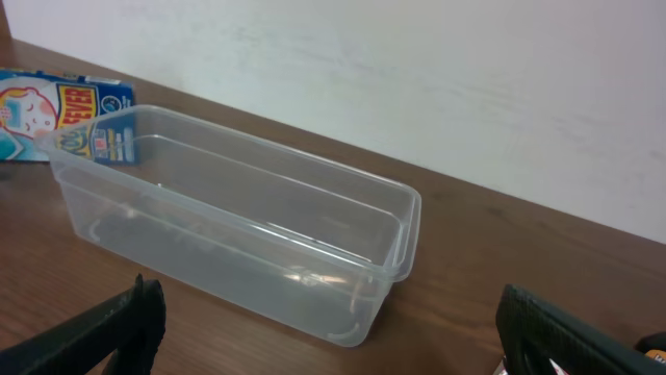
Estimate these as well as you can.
You're trying to reach the container at pixel (221, 196). Move left or right?
A) right B) left
Answer:
B
How far does the arm still need to advance before the fingertips are even with the container at pixel (221, 196)?
A) 278 millimeters B) 433 millimeters
Answer:
A
